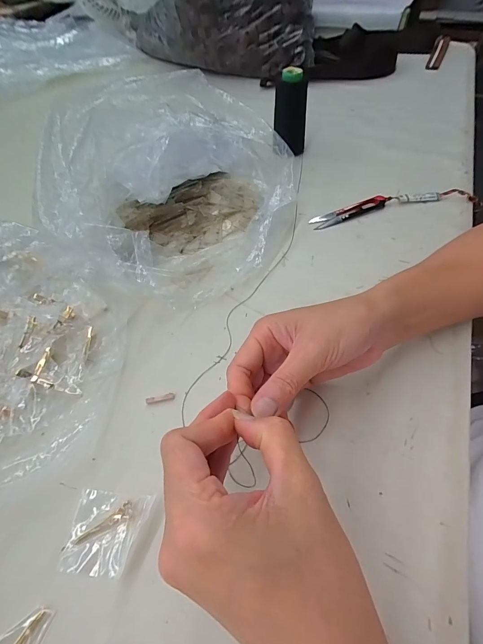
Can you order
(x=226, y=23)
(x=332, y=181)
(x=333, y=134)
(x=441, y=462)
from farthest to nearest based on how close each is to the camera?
(x=226, y=23), (x=333, y=134), (x=332, y=181), (x=441, y=462)

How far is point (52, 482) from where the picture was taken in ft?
0.847

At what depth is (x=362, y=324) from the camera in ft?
0.760

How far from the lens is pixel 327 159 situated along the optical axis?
0.540 m

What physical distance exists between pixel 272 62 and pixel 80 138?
0.576 meters

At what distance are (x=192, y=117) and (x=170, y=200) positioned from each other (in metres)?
0.112

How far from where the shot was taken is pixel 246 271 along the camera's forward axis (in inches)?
15.06

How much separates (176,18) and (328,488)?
94.1 cm

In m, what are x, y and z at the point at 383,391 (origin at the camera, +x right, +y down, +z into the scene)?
(0.121, 0.060, 0.286)

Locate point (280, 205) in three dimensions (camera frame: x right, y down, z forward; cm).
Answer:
(4.9, -14.5, 41.6)

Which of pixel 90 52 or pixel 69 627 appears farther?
pixel 90 52

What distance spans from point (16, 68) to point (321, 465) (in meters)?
1.083

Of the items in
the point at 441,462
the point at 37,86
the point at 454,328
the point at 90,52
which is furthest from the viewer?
the point at 90,52

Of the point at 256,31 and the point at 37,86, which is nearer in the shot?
the point at 256,31

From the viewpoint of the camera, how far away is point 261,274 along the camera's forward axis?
38.3 centimetres

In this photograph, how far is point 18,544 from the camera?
23.3cm

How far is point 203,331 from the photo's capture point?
344 mm

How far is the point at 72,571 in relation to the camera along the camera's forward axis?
0.728 feet

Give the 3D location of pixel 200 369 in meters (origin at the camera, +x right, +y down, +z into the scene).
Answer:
(-0.038, 0.045, 0.315)

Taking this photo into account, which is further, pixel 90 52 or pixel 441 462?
pixel 90 52

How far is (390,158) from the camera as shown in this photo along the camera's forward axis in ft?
1.735

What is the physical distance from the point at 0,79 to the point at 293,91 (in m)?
0.744

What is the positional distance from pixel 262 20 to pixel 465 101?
0.448 metres
